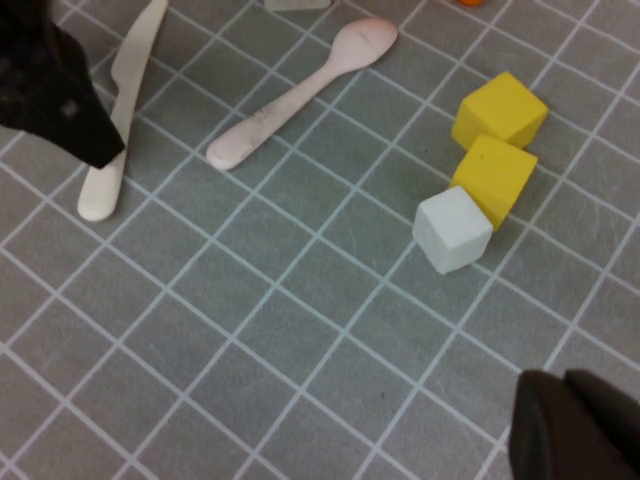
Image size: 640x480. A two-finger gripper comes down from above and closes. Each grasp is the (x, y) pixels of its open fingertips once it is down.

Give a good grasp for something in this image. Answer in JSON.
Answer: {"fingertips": [[395, 191], [501, 289]]}

